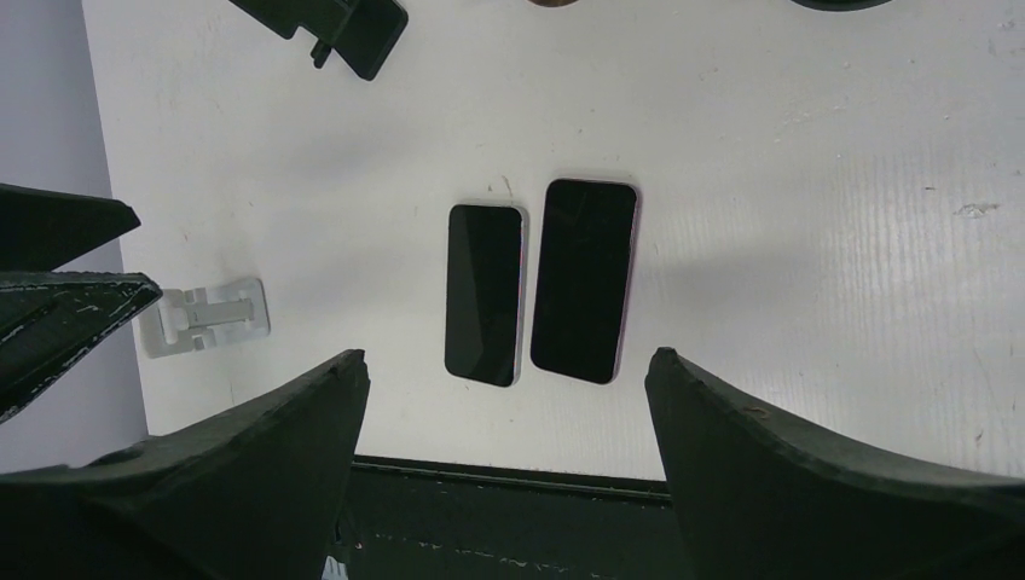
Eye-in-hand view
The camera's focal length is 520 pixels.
(1) In cm, what is the displacement from the camera's optical center to the small white bracket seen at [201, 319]? Use the axes x right, y down, z forward.
Solution: [-30.9, 2.5, 51.3]
(2) Provide the 3D position vector of the phone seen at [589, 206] in the camera's frame, axes x right, y down, z forward, in cm.
Solution: [5.4, -6.4, 37.6]
